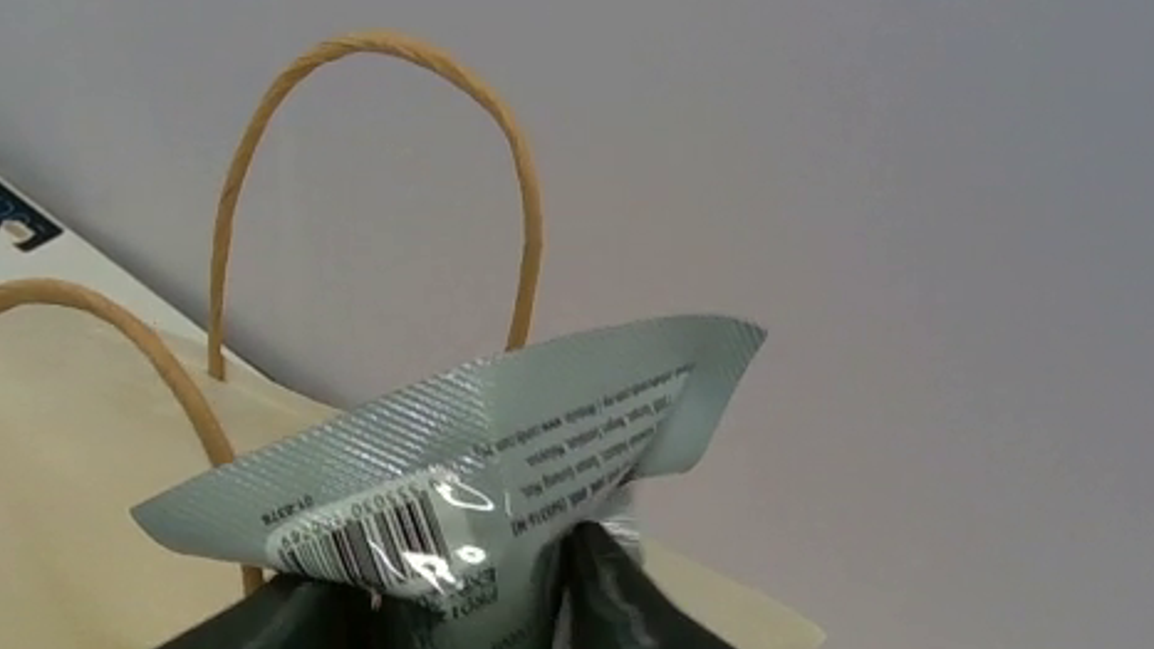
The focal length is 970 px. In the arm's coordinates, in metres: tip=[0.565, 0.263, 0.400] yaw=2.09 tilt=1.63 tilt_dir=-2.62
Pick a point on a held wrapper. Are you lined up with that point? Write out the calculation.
Held wrapper: at (461, 461)
Where the gripper would land if lowered vertically: (469, 546)
Gap right in the image ≈ -0.004 m
Gap up in the image ≈ -0.013 m (as if seen from straight overhead; perspective puts the point's pixel above the landing spot)
Image right, in the arm's axes = (cos(yaw), sin(yaw)) = (cos(2.09), sin(2.09)) = (-0.496, 0.868)
Image up, in the arm's axes = (-sin(yaw), cos(yaw)) = (-0.868, -0.496)
Move = gap right * image right + gap up * image up = -0.004 * (-0.496, 0.868) + (-0.013) * (-0.868, -0.496) = (0.013, 0.003) m
New position = tip + move = (0.565, 0.263) + (0.013, 0.003) = (0.578, 0.266) m
Distance to move = sqrt(0.013^2 + 0.003^2) = 0.013 m
Lined up (within 0.02 m)? 0.013 < 0.02, so yes
